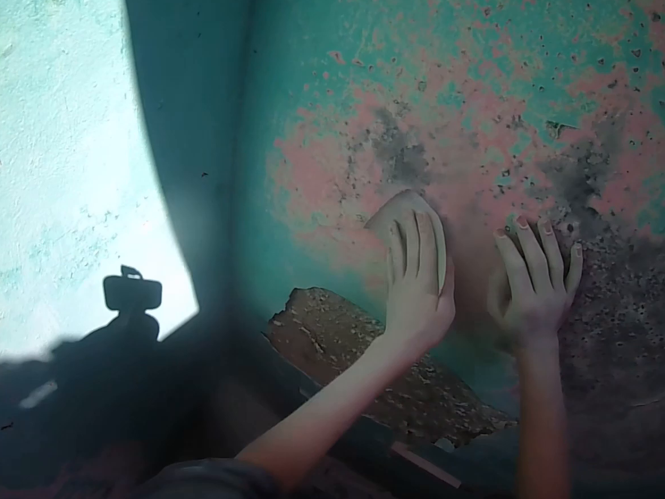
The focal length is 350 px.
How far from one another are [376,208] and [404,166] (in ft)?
0.24

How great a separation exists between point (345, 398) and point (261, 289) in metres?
0.49

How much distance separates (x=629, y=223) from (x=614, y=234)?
22 mm

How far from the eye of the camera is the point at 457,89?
28.2cm

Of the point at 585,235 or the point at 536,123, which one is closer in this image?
the point at 536,123

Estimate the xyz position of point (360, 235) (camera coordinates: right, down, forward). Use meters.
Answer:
(0.039, -0.019, 0.489)

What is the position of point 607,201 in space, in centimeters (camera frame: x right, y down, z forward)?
(25.9, -4.5, 25.2)

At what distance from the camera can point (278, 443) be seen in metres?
0.30

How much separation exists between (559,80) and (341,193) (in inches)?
12.05

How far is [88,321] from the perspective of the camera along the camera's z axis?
0.37 meters

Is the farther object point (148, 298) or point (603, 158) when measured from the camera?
point (148, 298)

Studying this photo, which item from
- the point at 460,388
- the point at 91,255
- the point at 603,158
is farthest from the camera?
the point at 460,388

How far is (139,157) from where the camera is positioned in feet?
1.09

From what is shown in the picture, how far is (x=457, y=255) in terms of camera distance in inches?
16.00

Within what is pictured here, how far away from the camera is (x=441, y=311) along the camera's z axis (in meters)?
0.38

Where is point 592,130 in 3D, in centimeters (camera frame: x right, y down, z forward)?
(22.2, -10.2, 22.5)

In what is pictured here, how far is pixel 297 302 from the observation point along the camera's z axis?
73.2 centimetres

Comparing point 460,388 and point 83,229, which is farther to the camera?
point 460,388

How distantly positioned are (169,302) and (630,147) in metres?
0.71

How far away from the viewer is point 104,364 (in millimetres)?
465

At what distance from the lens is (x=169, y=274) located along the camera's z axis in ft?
1.84

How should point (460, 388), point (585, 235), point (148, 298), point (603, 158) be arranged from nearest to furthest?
point (603, 158) → point (585, 235) → point (148, 298) → point (460, 388)

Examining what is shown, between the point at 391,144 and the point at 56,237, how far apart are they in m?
0.36
